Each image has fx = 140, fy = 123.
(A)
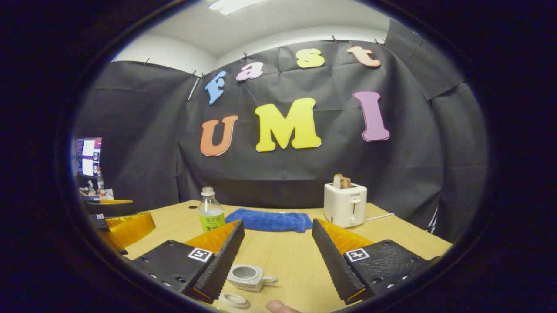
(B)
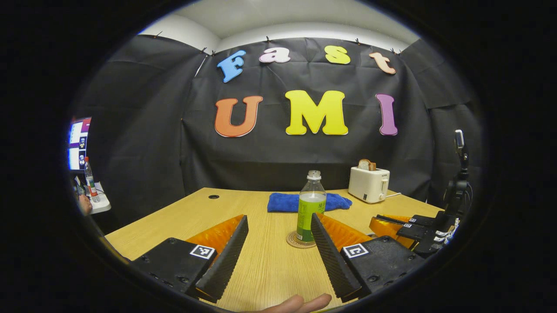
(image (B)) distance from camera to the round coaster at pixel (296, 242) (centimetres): 27.7
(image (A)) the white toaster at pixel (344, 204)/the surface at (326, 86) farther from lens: surface at (326, 86)
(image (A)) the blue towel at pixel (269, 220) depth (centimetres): 56.8
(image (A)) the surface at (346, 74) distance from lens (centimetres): 56.7
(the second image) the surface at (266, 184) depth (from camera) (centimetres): 71.4
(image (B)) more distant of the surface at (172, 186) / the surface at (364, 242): surface at (172, 186)
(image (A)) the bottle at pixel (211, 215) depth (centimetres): 27.9
